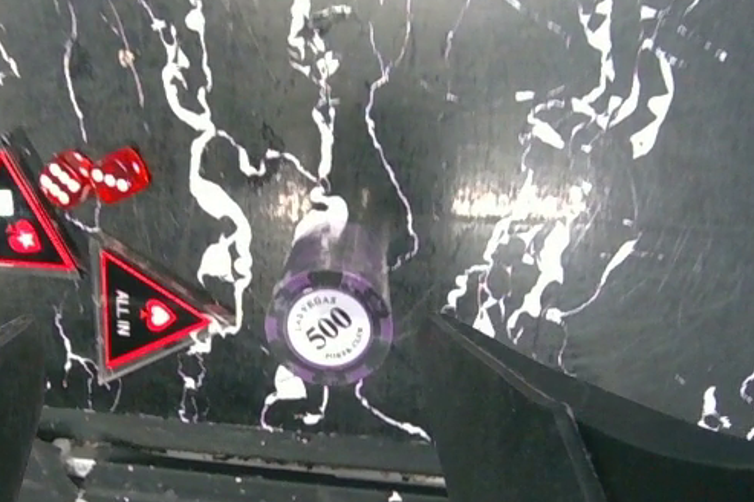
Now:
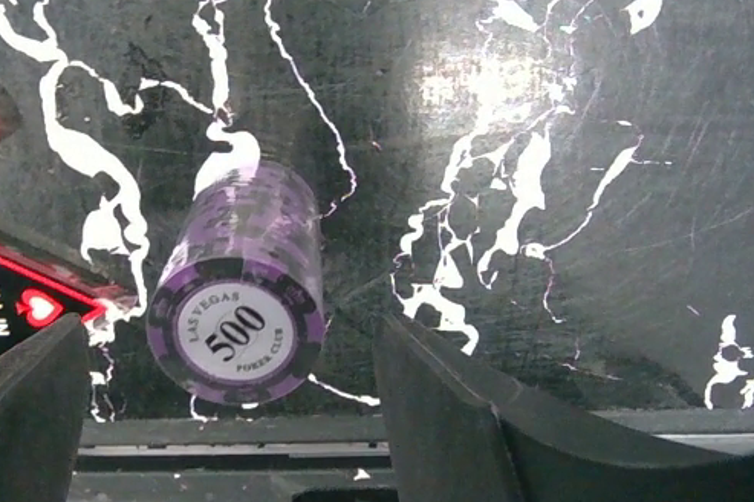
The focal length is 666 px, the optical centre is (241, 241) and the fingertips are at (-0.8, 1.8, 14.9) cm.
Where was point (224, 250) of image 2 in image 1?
[327, 267]
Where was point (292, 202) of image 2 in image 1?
[371, 250]
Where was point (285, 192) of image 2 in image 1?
[366, 241]
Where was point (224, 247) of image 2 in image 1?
[326, 266]
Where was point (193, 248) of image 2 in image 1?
[303, 266]
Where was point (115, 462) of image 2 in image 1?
[186, 463]
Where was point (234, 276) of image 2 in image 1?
[335, 285]
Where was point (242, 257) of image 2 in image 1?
[342, 272]
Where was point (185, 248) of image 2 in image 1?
[298, 266]
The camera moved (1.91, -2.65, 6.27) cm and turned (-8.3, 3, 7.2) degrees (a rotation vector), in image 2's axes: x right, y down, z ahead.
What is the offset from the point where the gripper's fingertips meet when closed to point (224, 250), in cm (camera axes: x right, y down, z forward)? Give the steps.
In image 1: (327, 267)
Lens distortion: small
Without the rotation = (327, 267) rotated by (8.3, -3, -7.2) degrees = (289, 162)
Disparity in y = 162 − 250 = -88 px
Pixels from centre = 162 − 241 = -79 px
Depth = (focal length × move down − pixels from centre × move ahead) ÷ disparity = (666 × (-2.65) − (-79) × 6.27) ÷ (-88) = (-1764.9 − (-495.33)) ÷ (-88) = -1269.57 ÷ (-88) = 14.4 cm
Right of the camera = (x − centre x) × depth ÷ focal length = (224 − 241) × 14.4 ÷ 666 = -0.4 cm
Down from the camera = (y − centre y) × depth ÷ focal length = (250 − 241) × 14.4 ÷ 666 = 0.2 cm
From the fingertips = (right, down, depth) − fingertips = (-0.4, 0.2, 14.4) − (-0.8, 1.8, 14.9) = (0.4, -1.6, -0.5) cm
Between the fingers? maybe
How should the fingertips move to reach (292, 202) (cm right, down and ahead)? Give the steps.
In image 1: (371, 250)
Lens distortion: small
Without the rotation = (371, 250) rotated by (8.3, -3, -7.2) degrees = (330, 139)
Disparity in y = 139 − 202 = -63 px
Pixels from centre = 139 − 241 = -102 px
Depth = (focal length × move down − pixels from centre × move ahead) ÷ disparity = (666 × (-2.65) − (-102) × 6.27) ÷ (-63) = (-1764.9 − (-639.54)) ÷ (-63) = -1125.36 ÷ (-63) = 17.9 cm
Right of the camera = (x − centre x) × depth ÷ focal length = (292 − 241) × 17.9 ÷ 666 = 1.4 cm
Down from the camera = (y − centre y) × depth ÷ focal length = (202 − 241) × 17.9 ÷ 666 = -1.0 cm
From the fingertips = (right, down, depth) − fingertips = (1.4, -1.0, 17.9) − (-0.8, 1.8, 14.9) = (2.2, -2.8, 3.0) cm
Between the fingers? no
